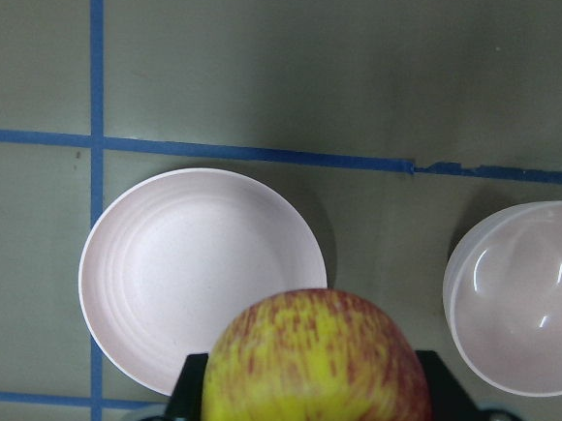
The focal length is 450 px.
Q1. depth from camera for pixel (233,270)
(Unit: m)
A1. ~0.383 m

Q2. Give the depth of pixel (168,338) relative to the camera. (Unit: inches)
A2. ~15.5 in

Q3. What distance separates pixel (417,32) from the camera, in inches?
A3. ~13.7 in

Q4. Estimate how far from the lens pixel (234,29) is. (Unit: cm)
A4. ~34.6 cm

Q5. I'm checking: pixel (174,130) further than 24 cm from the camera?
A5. yes

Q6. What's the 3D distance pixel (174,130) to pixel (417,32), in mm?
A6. ~205 mm

